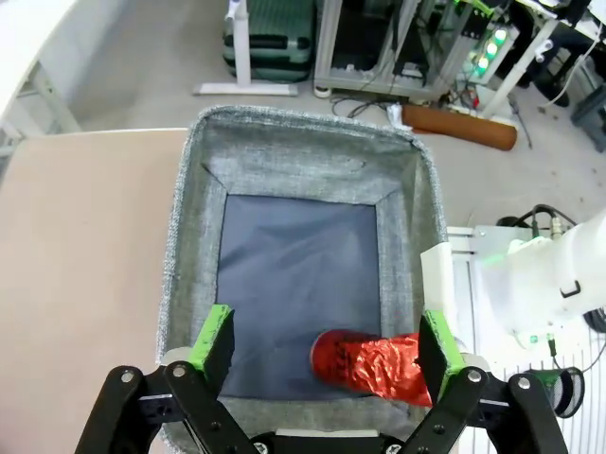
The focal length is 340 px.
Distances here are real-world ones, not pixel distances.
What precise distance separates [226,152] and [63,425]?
327 mm

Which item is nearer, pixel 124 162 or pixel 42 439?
pixel 42 439

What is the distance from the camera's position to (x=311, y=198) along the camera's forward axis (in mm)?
389

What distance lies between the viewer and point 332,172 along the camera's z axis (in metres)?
0.350

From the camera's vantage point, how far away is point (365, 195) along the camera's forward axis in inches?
14.87

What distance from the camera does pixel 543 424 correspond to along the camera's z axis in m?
0.064

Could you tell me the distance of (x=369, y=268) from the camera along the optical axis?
0.371 meters

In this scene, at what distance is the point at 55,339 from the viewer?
286 millimetres

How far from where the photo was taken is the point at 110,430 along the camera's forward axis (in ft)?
0.227

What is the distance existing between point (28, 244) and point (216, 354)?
34.8 cm

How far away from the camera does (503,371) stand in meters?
0.352

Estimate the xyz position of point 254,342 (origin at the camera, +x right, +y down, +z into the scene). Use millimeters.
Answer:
(-40, 106, 324)

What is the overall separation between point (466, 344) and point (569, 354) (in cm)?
21.7

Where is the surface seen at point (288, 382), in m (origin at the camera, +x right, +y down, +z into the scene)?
(-0.007, 0.144, 0.313)

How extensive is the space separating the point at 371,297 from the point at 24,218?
42.2 cm

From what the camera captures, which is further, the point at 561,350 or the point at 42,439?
the point at 561,350
